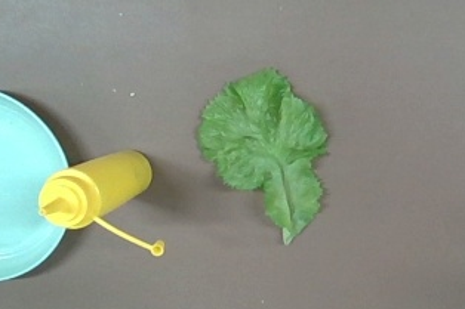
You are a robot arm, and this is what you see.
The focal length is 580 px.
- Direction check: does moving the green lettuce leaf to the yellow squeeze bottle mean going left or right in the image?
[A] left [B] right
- [A] left
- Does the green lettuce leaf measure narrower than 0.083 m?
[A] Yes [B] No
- [B] No
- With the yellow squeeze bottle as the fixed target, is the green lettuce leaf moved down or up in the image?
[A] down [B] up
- [A] down
